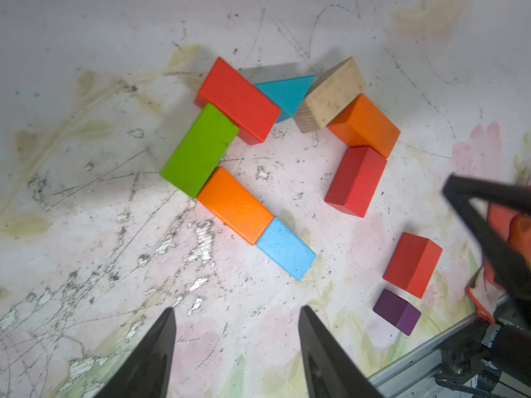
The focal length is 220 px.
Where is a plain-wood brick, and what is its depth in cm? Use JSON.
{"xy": [330, 94], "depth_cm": 18.8}
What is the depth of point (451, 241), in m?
0.304
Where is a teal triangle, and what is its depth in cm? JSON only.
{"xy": [286, 92], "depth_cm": 17.5}
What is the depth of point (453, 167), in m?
0.290
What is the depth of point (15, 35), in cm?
14.5
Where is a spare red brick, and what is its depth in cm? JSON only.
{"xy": [412, 263], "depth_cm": 25.0}
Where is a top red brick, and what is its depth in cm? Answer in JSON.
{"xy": [239, 100], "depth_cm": 16.4}
